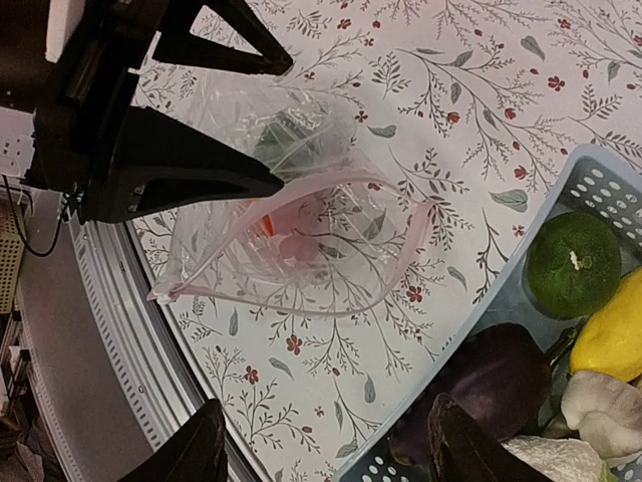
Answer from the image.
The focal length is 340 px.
Operator: Lateral avoidance of the dark purple eggplant @ <498, 376>: which direction should the gripper move?
Robot: Left.
Operator: Gripper needs clearance from the basket @ <596, 185>. Right or left?
Robot: Left.
Operator: With the basket @ <596, 185> as the fixed target, is the dark purple eggplant @ <498, 376> moved down or up in the image?
Robot: Up.
